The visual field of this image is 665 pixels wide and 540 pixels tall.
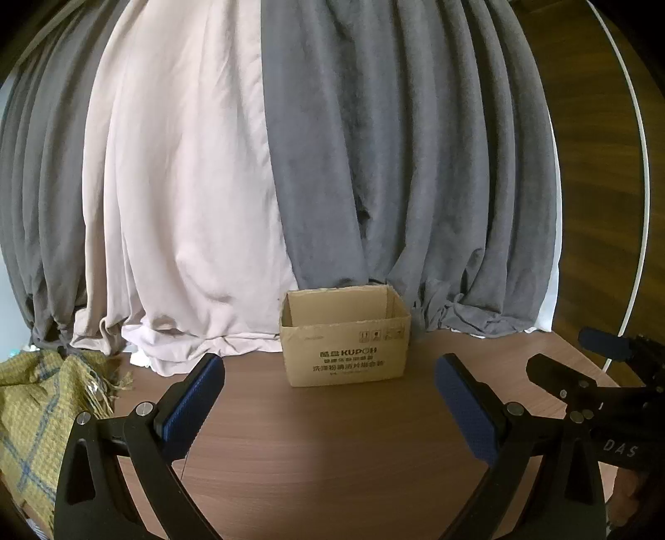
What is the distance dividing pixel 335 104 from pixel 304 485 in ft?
2.013

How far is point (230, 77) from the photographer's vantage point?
1.081 feet

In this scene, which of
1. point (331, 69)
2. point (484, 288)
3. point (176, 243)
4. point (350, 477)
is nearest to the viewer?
point (350, 477)

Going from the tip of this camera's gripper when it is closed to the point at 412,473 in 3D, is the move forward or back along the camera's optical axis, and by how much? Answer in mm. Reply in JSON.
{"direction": "forward", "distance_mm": 150}

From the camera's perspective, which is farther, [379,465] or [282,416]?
[282,416]

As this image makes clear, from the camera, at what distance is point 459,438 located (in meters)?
0.324

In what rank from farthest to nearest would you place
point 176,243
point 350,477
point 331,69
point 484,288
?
point 484,288 > point 176,243 > point 331,69 > point 350,477

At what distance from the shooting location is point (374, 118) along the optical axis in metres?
0.397

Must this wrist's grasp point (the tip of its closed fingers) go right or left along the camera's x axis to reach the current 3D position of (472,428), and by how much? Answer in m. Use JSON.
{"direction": "right", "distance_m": 0.051}

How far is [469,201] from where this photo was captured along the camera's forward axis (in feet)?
1.537

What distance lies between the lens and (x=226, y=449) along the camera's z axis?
1.080 feet

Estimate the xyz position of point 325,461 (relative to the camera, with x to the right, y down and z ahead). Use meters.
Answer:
(-0.006, 0.274, 0.318)

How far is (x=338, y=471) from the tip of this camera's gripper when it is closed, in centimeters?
29.8

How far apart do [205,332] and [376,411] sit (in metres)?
0.444

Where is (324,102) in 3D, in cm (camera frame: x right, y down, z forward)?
(-0.9, -31.6, 37.4)

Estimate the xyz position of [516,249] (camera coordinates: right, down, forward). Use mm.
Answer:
(474, -80, 519)

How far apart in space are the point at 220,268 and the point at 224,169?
0.192 metres

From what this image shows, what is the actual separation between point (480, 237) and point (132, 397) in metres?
0.861

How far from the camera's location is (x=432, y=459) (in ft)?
0.978

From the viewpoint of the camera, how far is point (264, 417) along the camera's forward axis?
40.4cm

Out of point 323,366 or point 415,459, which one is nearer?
point 415,459

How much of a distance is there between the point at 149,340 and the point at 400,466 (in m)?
0.583

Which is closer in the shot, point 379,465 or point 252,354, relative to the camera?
point 379,465

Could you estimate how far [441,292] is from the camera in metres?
0.535

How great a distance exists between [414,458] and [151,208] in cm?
62.1

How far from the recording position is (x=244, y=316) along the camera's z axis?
0.560 meters

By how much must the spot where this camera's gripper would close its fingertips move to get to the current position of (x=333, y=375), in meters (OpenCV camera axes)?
(0.008, 0.147, 0.337)
